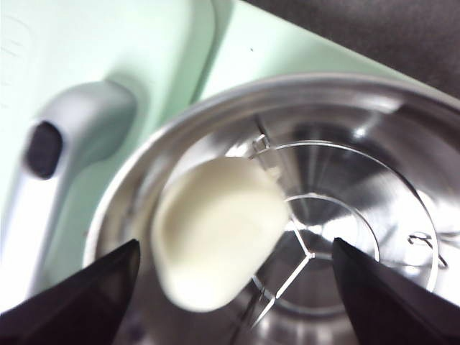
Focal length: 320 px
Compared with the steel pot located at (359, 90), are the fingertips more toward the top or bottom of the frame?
bottom
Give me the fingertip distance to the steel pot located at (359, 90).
74 millimeters
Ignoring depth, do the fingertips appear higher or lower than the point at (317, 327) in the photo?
higher
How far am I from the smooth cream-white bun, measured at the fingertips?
11 millimeters
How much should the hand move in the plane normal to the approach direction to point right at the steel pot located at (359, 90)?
44 millimeters right, 57 millimeters up
